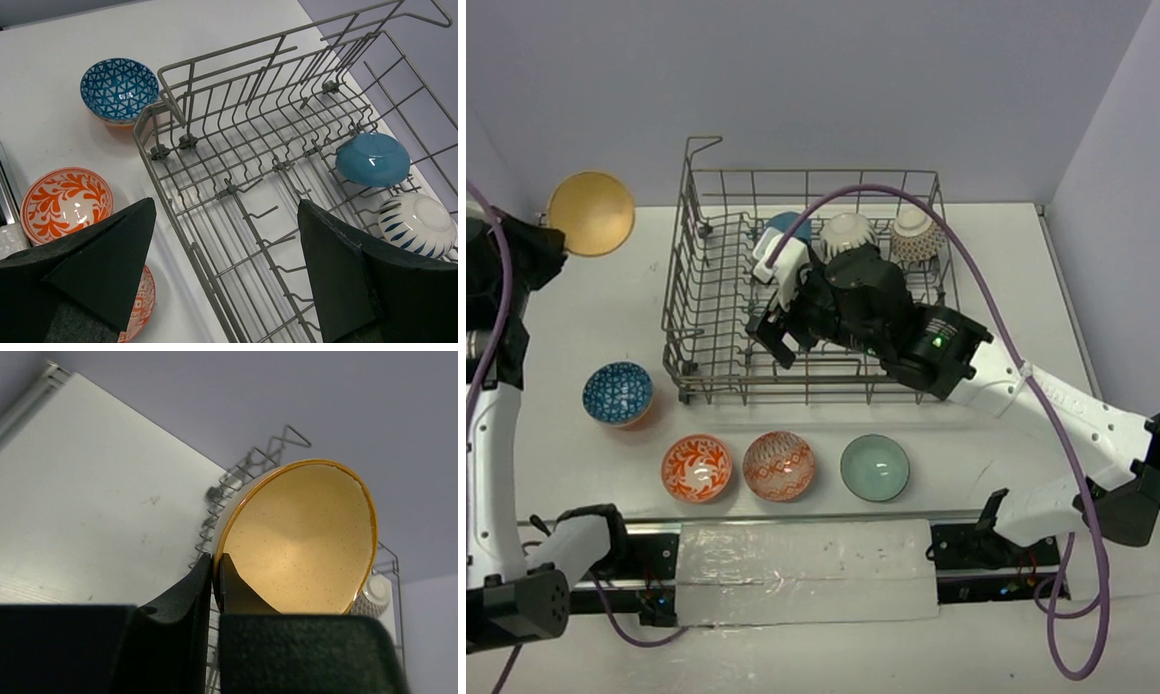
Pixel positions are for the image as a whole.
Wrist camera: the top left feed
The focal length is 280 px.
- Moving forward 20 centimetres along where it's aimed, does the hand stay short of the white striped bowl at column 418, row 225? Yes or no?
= No.
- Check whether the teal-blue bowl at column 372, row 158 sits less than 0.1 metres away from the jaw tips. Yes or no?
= No.
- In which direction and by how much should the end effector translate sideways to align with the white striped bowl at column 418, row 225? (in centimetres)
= 27.1 right
